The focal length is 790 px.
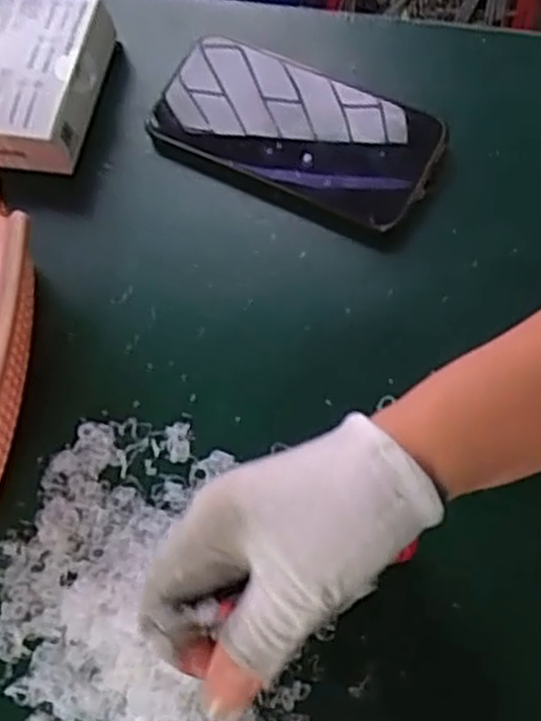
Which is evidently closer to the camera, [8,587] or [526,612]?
[526,612]

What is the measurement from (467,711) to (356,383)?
168mm

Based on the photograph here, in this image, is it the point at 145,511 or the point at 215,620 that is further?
the point at 145,511

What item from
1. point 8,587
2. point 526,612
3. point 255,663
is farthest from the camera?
point 8,587

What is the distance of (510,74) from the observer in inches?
18.22

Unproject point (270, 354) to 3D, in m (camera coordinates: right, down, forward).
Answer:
(0.002, -0.002, 0.422)

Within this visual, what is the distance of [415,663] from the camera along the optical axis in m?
0.340

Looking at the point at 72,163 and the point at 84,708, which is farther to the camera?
the point at 72,163

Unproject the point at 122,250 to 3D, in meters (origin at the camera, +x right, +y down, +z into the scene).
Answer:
(-0.077, -0.057, 0.464)

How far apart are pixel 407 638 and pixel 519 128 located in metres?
0.289

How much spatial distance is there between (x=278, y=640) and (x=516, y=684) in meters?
0.133

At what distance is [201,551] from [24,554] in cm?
14.0

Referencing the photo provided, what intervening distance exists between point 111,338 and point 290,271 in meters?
0.100

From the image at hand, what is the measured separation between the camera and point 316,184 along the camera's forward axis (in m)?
0.441

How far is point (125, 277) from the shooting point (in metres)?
0.455

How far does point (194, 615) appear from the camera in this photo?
0.279 m

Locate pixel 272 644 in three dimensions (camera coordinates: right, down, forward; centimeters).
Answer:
(0.1, 10.0, 27.0)

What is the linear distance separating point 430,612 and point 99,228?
0.278 m

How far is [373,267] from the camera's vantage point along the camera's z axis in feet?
1.405

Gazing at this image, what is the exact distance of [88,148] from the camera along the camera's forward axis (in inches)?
19.51

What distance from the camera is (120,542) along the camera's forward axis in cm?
38.4

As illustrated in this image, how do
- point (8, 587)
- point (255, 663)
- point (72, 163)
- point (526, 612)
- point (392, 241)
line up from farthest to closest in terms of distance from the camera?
point (72, 163)
point (392, 241)
point (8, 587)
point (526, 612)
point (255, 663)

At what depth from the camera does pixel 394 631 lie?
346 mm
